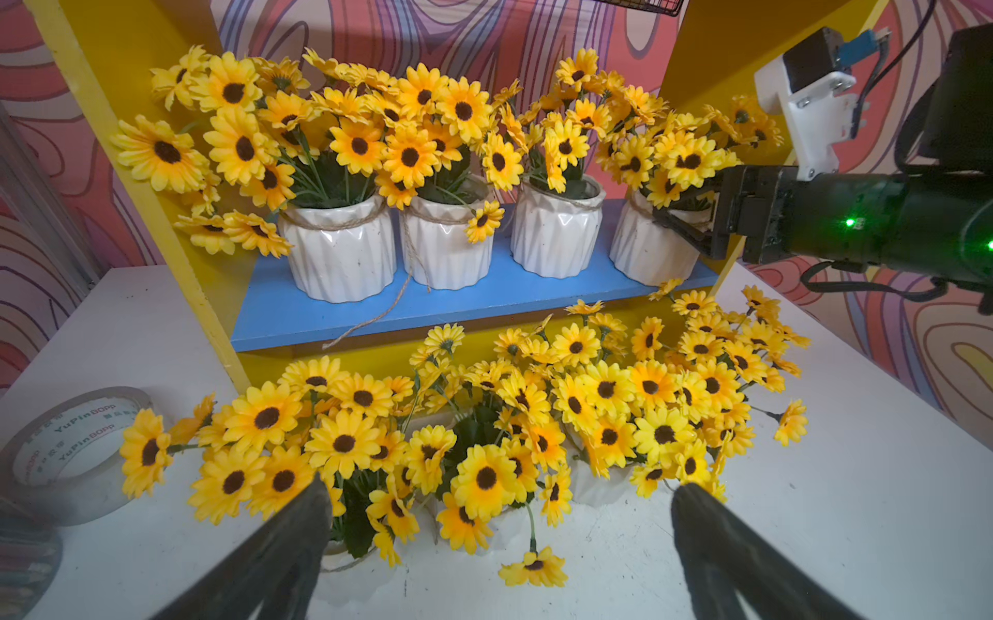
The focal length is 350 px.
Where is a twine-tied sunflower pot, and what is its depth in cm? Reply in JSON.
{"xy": [343, 257], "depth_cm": 27.5}
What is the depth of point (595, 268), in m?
0.391
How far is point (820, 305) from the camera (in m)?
0.673
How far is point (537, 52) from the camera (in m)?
0.573
